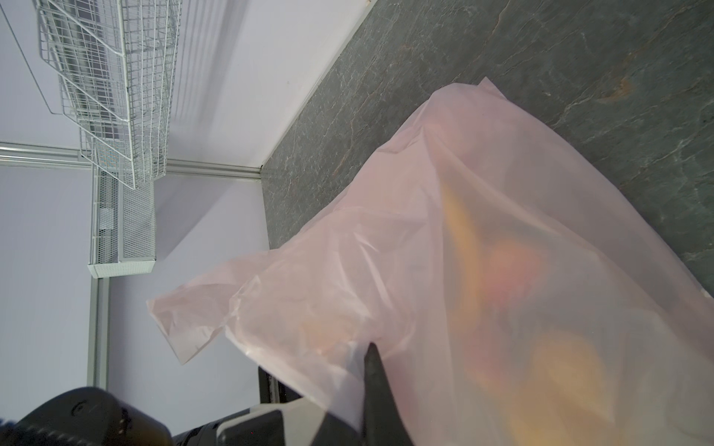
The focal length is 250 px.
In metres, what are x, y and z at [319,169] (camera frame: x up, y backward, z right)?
(0.096, -0.521, -0.078)

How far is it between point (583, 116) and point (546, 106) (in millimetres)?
29

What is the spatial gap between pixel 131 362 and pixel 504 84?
0.883m

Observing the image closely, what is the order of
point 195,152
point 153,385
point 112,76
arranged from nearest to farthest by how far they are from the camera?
1. point 112,76
2. point 153,385
3. point 195,152

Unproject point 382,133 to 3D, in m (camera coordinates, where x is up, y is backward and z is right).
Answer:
(0.122, -0.382, 0.039)

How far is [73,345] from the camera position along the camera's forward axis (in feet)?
1.835

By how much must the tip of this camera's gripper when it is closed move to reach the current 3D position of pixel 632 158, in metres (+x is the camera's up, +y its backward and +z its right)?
(0.093, -0.092, 0.206)

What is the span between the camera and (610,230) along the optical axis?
0.191 meters

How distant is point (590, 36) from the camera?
0.665ft

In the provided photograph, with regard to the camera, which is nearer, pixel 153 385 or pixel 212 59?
pixel 212 59

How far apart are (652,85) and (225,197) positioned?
0.872 m

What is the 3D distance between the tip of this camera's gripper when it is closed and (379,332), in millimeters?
13

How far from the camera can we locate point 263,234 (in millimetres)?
810

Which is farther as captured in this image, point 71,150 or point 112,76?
point 71,150

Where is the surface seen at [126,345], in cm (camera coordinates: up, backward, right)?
(-28.1, -59.5, -55.1)

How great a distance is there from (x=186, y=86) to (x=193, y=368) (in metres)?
0.634

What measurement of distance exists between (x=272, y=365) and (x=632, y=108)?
0.285 m

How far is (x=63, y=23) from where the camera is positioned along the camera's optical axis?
1.211 feet

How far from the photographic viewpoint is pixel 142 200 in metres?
0.613

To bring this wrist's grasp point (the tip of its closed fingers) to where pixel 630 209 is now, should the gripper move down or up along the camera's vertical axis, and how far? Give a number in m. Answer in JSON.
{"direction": "up", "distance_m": 0.057}

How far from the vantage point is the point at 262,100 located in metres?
0.590

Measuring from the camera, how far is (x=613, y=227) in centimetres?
19.0

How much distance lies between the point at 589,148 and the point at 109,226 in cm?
86.9

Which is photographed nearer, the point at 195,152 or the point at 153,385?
the point at 153,385

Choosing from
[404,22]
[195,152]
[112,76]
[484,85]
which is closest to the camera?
[484,85]

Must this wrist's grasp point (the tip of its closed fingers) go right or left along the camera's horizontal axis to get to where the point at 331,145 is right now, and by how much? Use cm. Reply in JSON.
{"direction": "left", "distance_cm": 4.9}

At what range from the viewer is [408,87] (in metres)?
0.342
